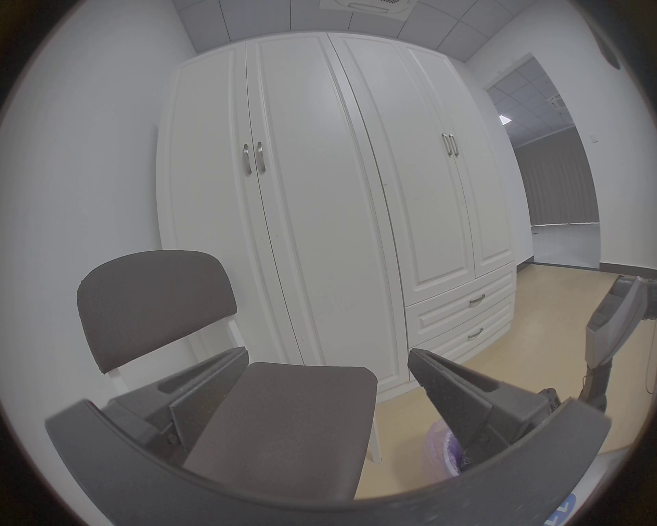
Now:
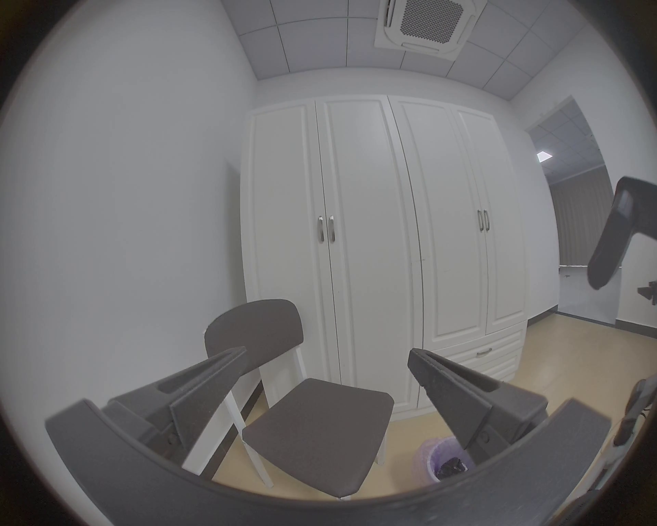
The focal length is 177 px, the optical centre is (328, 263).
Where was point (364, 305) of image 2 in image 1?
[316, 249]
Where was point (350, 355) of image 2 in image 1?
[308, 323]
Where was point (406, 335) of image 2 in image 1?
[379, 284]
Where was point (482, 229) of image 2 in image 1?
[451, 154]
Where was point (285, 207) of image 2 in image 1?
[205, 144]
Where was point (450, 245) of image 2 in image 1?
[416, 169]
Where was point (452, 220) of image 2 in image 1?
[413, 142]
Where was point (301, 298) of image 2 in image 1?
[230, 252]
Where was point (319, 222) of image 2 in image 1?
[245, 152]
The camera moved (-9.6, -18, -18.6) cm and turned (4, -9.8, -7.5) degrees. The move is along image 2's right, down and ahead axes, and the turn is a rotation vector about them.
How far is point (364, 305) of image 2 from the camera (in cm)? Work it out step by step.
Same point in image 1: (316, 249)
Lens distortion: small
With the camera's turn undone = (316, 249) rotated by (-4, 9.8, 7.5) degrees = (347, 262)
Disparity in y = 262 − 305 = -43 px
Pixels from centre = 262 − 263 = -1 px
Depth = (focal length × move down − pixels from centre × move ahead) ÷ disparity = (177 × (-18) − (-1) × (-18.6)) ÷ (-43) = (-3186 − 18.6) ÷ (-43) = -3204.6 ÷ (-43) = 74.5 cm
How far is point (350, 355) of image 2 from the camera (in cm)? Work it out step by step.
Same point in image 1: (308, 323)
Lens distortion: too large to triangulate
Depth by eye ≈ 74.4 cm
